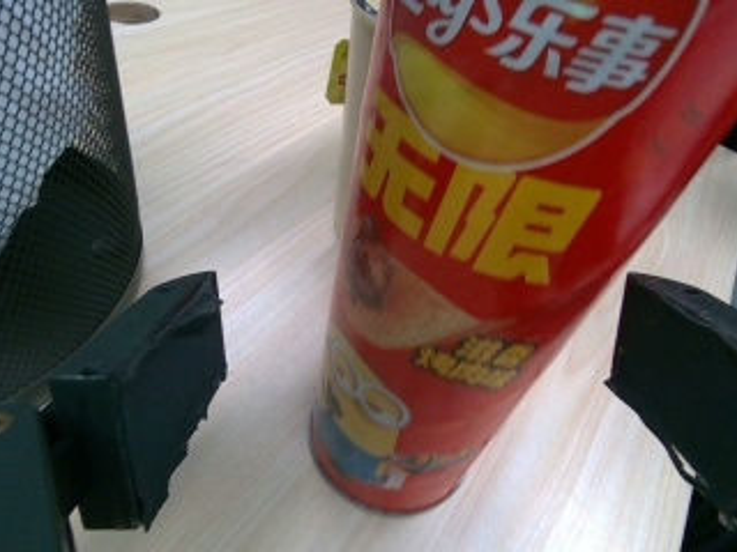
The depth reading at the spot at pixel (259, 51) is 426 mm.
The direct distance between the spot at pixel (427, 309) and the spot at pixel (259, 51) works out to 392 mm.
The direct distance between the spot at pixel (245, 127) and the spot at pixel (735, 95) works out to 318 mm.
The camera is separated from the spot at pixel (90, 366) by 66 mm.
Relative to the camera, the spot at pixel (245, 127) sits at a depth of 347 mm.
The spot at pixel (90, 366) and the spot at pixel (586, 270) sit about 83 mm from each other.
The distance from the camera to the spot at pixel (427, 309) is 105 mm.
